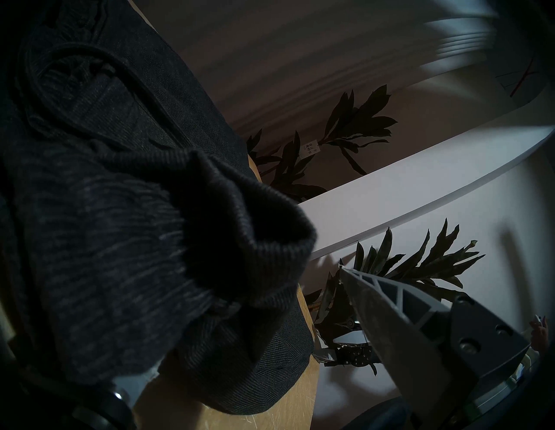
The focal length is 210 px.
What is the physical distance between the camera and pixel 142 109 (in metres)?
0.122

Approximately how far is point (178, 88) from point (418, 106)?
69.50 inches

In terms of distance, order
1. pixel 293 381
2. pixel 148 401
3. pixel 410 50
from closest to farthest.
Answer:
pixel 148 401
pixel 293 381
pixel 410 50

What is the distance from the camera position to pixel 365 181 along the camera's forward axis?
82.7 cm

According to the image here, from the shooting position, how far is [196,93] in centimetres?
28.4

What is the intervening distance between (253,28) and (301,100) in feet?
1.698

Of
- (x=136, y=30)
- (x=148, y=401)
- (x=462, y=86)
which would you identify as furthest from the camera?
(x=462, y=86)

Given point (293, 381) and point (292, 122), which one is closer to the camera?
point (293, 381)

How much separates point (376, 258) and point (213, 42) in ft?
4.036

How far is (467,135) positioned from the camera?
755 mm

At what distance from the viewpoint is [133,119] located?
0.111 m

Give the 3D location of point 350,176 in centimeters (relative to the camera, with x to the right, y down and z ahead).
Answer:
(47.9, -22.8, 128.4)

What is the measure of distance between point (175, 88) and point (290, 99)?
108.3 cm

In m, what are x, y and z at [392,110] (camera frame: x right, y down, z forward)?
(0.863, -0.737, 1.400)

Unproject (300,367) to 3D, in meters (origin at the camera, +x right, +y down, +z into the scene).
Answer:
(0.035, 0.192, 0.245)

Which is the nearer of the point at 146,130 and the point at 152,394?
the point at 152,394

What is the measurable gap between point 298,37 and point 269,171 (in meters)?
0.696

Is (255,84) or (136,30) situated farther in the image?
(255,84)

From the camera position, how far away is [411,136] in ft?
4.434

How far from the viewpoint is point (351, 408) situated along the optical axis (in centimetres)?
112.0

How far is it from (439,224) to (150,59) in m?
1.521

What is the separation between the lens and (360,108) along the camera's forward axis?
112.9 cm

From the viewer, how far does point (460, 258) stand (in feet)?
2.658
